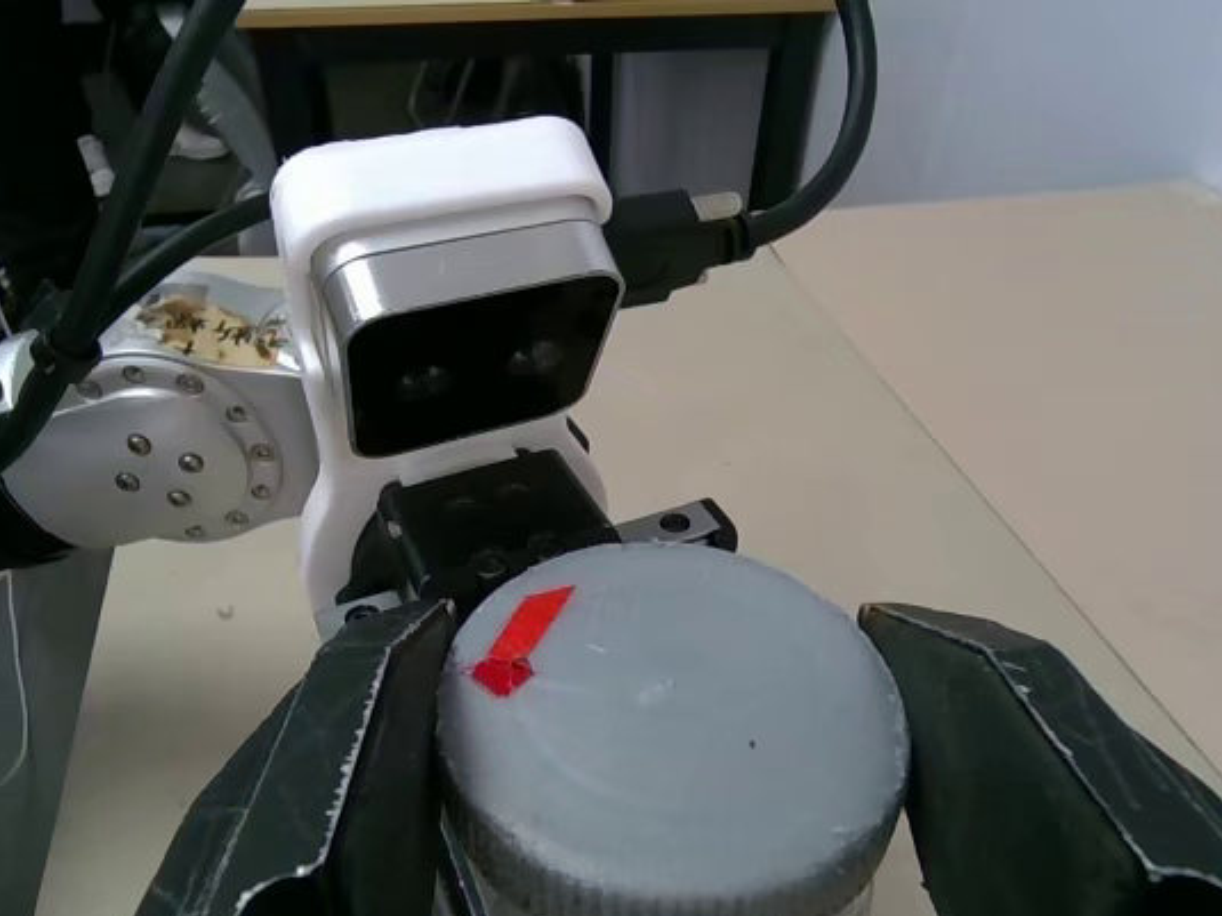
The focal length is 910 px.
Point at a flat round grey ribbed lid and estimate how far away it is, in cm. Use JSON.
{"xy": [670, 732], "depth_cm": 8.3}
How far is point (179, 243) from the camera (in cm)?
16.6
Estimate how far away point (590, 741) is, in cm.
8.2
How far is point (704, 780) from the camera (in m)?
0.079
